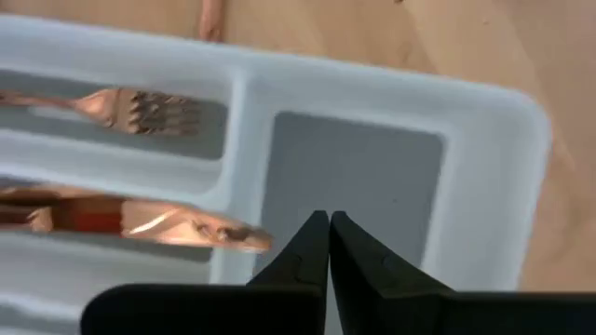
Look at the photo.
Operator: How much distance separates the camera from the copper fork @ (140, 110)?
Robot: 15.7 centimeters
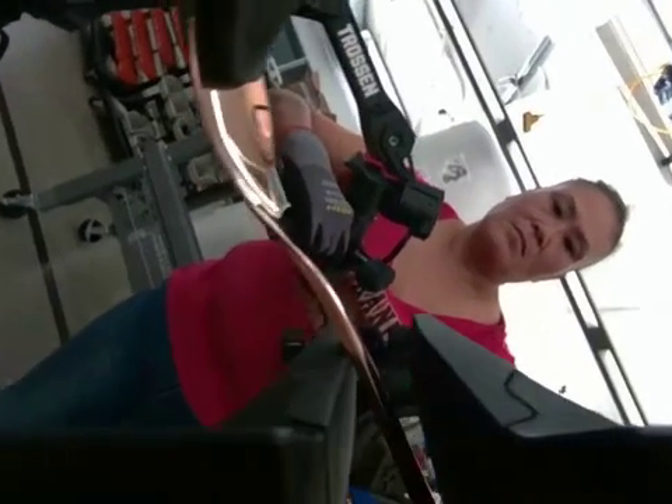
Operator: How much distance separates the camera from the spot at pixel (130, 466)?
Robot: 3.5 centimeters
